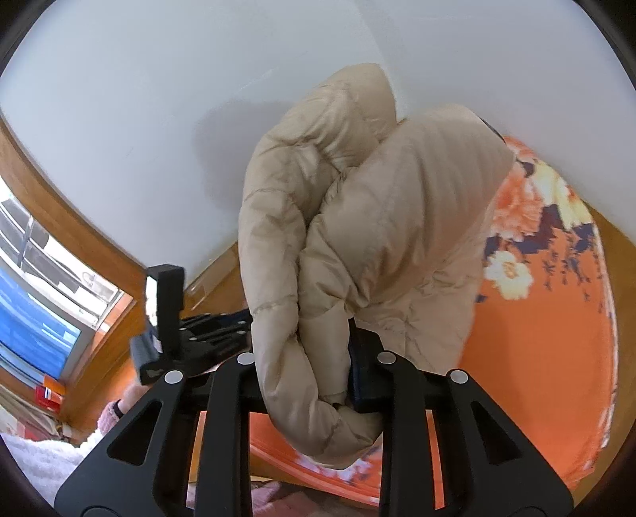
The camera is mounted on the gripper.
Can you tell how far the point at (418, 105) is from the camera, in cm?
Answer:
48.7 centimetres or so.
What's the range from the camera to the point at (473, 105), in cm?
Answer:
About 33.9 centimetres.
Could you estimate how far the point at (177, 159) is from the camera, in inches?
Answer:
Its depth is about 17.9 inches.
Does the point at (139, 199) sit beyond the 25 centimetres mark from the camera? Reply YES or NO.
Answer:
YES.
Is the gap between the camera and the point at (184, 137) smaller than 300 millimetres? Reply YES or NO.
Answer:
NO.
